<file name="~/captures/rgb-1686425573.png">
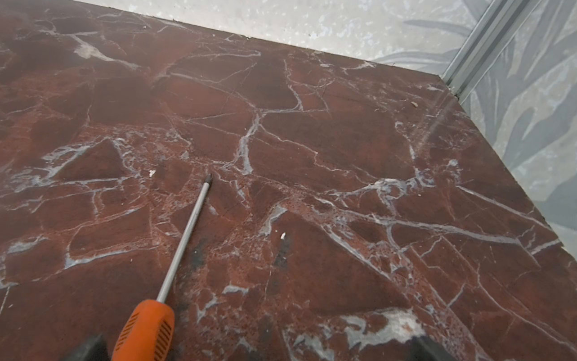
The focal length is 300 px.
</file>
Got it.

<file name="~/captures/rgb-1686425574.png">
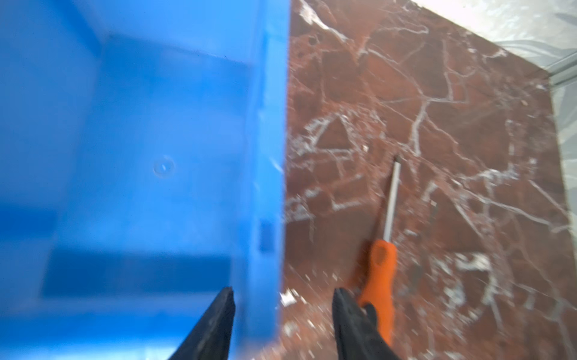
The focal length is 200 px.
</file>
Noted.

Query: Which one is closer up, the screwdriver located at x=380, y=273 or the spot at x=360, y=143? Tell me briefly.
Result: The screwdriver located at x=380, y=273 is closest.
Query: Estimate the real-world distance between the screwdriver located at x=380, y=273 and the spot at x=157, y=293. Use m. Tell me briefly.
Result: Looks like 0.186 m.
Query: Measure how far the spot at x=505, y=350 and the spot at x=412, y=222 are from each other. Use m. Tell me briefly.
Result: About 0.167 m apart.
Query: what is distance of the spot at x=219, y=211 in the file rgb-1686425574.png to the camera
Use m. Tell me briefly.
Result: Maybe 0.175 m.
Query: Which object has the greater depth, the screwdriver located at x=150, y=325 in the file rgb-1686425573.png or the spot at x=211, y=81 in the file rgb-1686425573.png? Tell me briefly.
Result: The spot at x=211, y=81 in the file rgb-1686425573.png is more distant.
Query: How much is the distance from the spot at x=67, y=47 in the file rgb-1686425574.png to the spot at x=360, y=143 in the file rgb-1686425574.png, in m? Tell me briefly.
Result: Looks like 0.257 m.
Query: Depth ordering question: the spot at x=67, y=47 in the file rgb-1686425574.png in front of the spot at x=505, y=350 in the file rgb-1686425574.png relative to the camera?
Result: yep
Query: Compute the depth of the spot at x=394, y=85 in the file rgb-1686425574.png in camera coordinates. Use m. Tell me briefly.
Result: Estimated at 0.257 m.
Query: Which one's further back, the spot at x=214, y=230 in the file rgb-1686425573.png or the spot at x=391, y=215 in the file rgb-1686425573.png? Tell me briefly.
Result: The spot at x=391, y=215 in the file rgb-1686425573.png sits farther back.
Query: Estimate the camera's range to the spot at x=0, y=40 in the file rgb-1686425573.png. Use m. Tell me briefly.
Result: Roughly 0.253 m from the viewpoint.
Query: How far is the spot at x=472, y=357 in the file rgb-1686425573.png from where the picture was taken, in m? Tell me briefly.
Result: Estimated at 0.192 m.
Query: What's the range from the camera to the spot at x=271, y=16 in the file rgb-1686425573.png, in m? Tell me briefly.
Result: It's roughly 0.409 m from the lens.
